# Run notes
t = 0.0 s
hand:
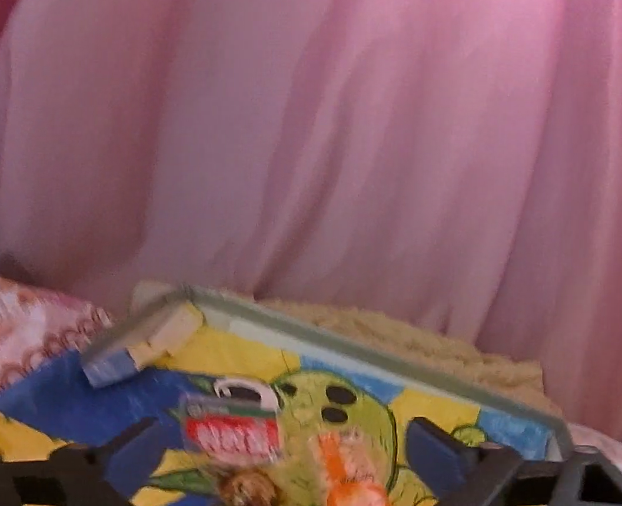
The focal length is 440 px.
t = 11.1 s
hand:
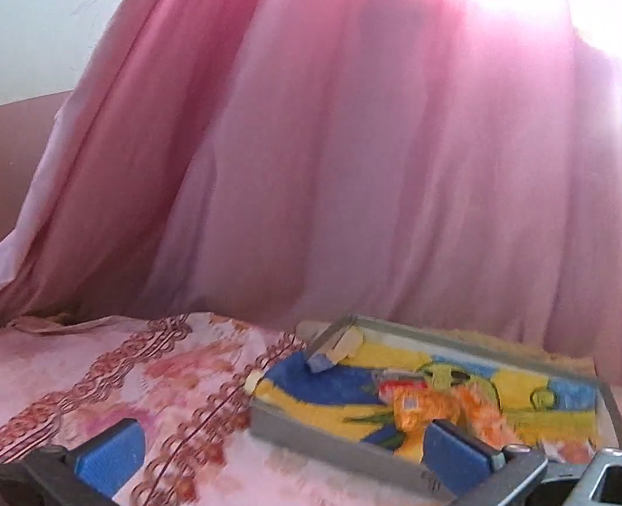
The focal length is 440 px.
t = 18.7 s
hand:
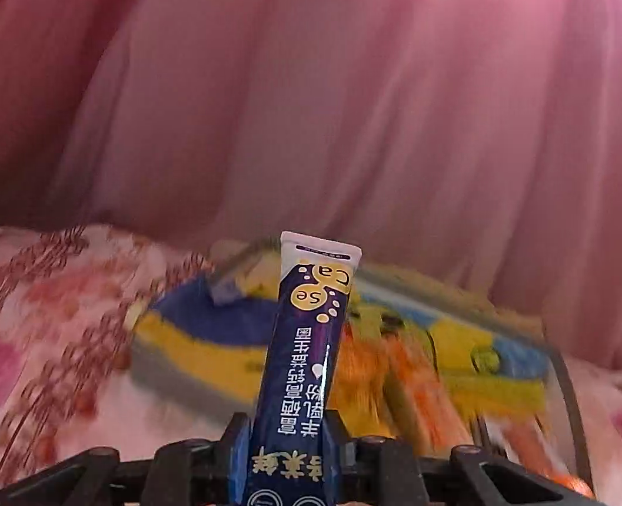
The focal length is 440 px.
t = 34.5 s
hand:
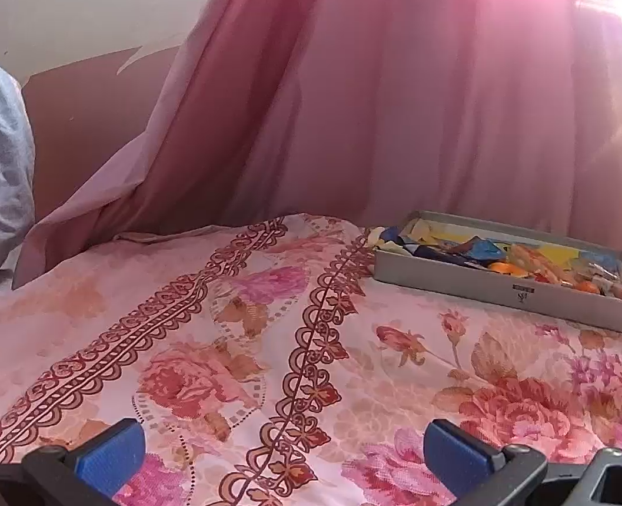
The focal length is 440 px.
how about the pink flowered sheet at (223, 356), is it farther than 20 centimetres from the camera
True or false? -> true
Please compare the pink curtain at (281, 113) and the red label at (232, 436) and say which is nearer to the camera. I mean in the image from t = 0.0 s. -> the red label
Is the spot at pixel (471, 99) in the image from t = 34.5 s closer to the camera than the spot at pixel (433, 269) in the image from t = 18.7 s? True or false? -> false
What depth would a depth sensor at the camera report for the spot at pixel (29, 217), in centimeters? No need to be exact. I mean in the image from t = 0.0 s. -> 38 centimetres
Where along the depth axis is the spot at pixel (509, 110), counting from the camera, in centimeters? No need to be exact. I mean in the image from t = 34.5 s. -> 68 centimetres
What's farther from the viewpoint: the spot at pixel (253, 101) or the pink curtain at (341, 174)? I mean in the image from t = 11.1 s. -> the pink curtain at (341, 174)
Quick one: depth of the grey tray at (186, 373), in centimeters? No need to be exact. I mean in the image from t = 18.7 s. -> 26 centimetres
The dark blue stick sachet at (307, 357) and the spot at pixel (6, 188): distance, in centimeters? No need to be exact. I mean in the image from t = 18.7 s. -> 55 centimetres
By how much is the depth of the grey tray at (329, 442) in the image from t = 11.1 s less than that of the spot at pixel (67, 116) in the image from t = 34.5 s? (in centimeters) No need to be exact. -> 59 centimetres
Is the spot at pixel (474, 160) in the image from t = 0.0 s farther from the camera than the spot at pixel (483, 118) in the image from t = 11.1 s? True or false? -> false
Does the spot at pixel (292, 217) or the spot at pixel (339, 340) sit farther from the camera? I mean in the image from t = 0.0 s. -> the spot at pixel (292, 217)
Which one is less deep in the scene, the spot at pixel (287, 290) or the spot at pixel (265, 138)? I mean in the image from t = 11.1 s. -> the spot at pixel (265, 138)
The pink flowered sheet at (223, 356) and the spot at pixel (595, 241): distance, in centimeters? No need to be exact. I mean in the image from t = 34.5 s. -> 73 centimetres
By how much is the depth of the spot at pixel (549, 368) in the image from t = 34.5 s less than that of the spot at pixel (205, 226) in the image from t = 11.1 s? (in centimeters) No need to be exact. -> 23 centimetres
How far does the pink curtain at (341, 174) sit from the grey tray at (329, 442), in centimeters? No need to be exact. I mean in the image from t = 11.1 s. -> 41 centimetres
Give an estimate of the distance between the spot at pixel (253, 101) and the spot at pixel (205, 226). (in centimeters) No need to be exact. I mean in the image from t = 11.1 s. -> 18 centimetres
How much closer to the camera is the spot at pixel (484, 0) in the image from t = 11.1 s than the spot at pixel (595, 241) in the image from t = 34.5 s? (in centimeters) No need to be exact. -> 22 centimetres
